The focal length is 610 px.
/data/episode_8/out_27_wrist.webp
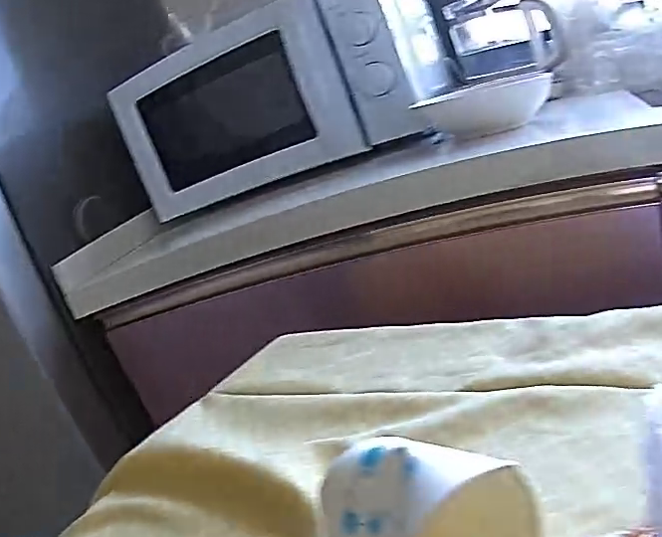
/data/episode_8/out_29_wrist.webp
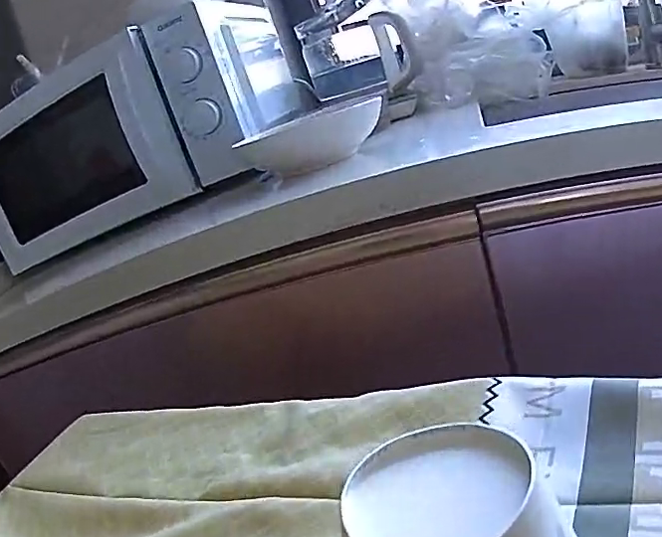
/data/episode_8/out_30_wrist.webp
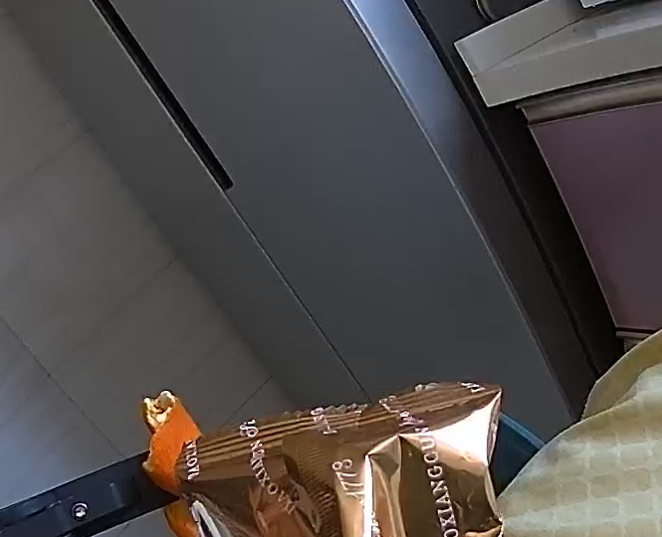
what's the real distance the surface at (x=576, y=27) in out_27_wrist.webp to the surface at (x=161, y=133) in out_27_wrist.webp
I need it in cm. Straight-line distance, the surface at (x=576, y=27) in out_27_wrist.webp to the surface at (x=161, y=133) in out_27_wrist.webp: 69.4 centimetres.
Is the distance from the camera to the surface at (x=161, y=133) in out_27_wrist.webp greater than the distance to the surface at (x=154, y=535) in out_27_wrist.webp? yes
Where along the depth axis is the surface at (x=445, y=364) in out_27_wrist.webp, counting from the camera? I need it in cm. Relative to the camera, the surface at (x=445, y=364) in out_27_wrist.webp sits at a depth of 37.9 centimetres.
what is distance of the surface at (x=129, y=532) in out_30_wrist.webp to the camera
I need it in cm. Relative to the camera, the surface at (x=129, y=532) in out_30_wrist.webp sits at a depth of 136.3 centimetres.
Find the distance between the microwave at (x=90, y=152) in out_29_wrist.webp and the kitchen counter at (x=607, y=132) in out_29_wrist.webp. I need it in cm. A string stretched from the microwave at (x=90, y=152) in out_29_wrist.webp to the kitchen counter at (x=607, y=132) in out_29_wrist.webp would measure 64.2 centimetres.
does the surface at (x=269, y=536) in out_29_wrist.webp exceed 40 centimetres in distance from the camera no
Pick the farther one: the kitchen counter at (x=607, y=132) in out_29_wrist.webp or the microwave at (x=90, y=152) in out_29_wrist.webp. When the kitchen counter at (x=607, y=132) in out_29_wrist.webp and the microwave at (x=90, y=152) in out_29_wrist.webp are compared by camera distance, the farther is the microwave.
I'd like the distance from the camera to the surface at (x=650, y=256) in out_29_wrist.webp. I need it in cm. The distance between the lens and the surface at (x=650, y=256) in out_29_wrist.webp is 49.6 centimetres.
